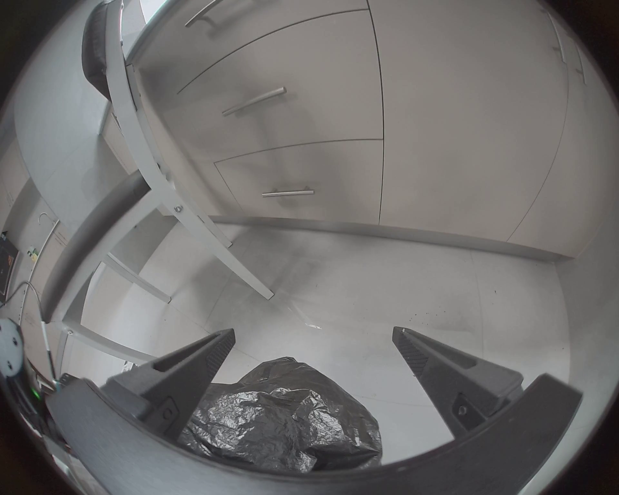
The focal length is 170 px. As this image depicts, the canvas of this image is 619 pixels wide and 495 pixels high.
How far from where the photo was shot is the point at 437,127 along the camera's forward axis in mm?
193

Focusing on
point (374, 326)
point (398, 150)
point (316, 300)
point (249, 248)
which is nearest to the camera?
point (398, 150)

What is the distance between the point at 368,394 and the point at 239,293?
1.533ft

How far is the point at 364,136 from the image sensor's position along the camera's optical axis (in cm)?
25.9

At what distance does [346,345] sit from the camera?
0.359m

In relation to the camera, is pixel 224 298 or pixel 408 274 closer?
pixel 408 274

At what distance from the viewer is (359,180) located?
33.6cm

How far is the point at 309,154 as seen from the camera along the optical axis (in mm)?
325

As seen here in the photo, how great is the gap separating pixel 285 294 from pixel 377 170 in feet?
1.316

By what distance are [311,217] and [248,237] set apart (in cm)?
33.3

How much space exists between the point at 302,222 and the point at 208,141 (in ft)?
1.300

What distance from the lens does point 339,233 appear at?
578 mm

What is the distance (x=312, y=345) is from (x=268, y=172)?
445mm

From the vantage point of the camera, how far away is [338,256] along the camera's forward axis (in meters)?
0.522

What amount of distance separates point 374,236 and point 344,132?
356 mm

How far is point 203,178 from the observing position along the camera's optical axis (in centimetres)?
48.5

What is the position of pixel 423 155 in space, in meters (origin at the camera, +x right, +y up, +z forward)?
(0.206, 0.165, 0.242)

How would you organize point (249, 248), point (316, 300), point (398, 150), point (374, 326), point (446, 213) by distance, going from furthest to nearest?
point (249, 248), point (316, 300), point (374, 326), point (446, 213), point (398, 150)

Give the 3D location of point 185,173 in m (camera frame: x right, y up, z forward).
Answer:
(-0.449, 0.266, 0.489)

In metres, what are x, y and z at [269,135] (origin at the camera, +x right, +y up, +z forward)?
(-0.084, 0.238, 0.311)

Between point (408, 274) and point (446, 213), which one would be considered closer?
point (446, 213)

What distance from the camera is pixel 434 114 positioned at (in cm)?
18.1
